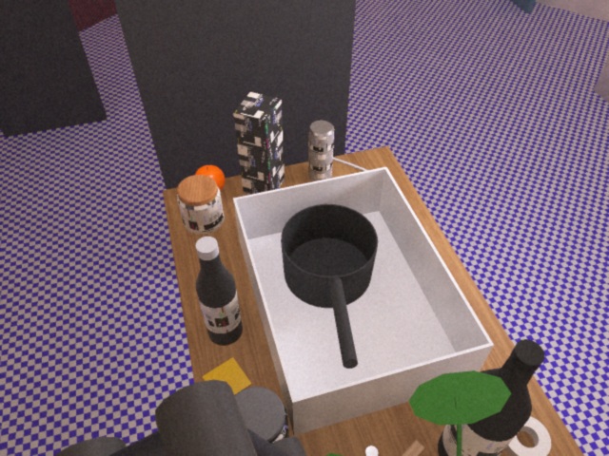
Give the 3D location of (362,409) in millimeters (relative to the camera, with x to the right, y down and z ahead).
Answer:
(87, 274, 783)

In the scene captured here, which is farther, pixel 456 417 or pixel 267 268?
pixel 267 268

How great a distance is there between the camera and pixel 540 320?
176.3 centimetres

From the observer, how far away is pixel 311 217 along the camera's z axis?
0.980 metres

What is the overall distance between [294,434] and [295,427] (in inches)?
0.98

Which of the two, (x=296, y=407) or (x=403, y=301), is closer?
(x=296, y=407)

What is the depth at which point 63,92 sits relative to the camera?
2345 millimetres

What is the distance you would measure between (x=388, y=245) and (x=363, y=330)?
7.88 inches

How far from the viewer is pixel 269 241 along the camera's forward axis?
1.030 metres

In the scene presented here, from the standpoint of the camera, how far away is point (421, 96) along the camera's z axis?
2643mm

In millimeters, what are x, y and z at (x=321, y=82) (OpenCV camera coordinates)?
(45, -393, 1400)

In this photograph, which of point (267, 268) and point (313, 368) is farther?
point (267, 268)

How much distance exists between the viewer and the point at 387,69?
2.809 meters

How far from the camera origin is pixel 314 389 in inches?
32.47

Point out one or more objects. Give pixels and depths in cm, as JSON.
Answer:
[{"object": "jar", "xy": [200, 204], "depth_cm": 98.2}, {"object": "bottle", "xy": [512, 414], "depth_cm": 59.0}, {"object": "box", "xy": [260, 142], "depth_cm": 99.8}]

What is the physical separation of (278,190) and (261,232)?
0.111 metres

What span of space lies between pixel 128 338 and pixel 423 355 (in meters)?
1.165

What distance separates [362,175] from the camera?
3.260ft
